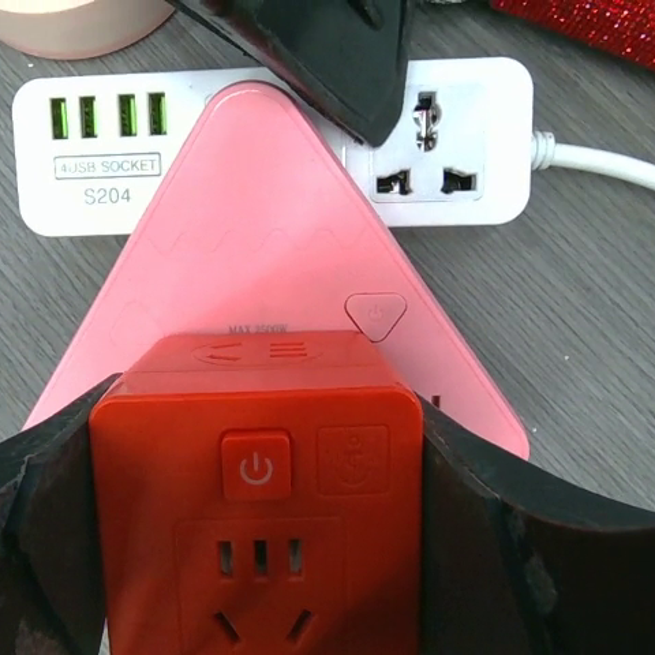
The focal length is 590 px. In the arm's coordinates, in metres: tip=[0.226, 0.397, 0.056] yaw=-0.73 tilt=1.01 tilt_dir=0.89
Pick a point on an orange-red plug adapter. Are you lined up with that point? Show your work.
Orange-red plug adapter: at (257, 546)
Going straight down, the gripper lands at: (259, 396)
Gap right in the image ≈ 0.004 m
Gap up in the image ≈ -0.029 m
Image right, in the arm's axes = (cos(yaw), sin(yaw)) = (cos(-0.73), sin(-0.73)) = (0.745, -0.667)
Image up, in the arm's axes = (-sin(yaw), cos(yaw)) = (0.667, 0.745)
Move = gap right × image right + gap up × image up = 0.004 × (0.745, -0.667) + (-0.029) × (0.667, 0.745) = (-0.016, -0.024) m
New position = tip + move = (0.226, 0.397) + (-0.016, -0.024) = (0.210, 0.373) m
Length of the move = √((-0.016)² + (-0.024)²) = 0.029 m
Lined up (within 0.02 m)? 0.029 ≥ 0.02, so no
